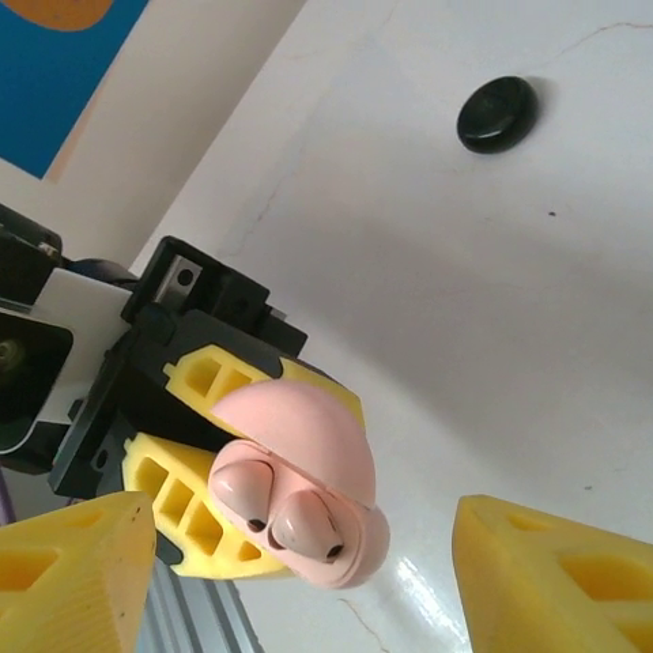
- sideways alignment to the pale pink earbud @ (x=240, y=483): 1.5 cm to the left
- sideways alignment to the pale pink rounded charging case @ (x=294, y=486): 0.2 cm to the left
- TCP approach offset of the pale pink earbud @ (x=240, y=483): 2.6 cm
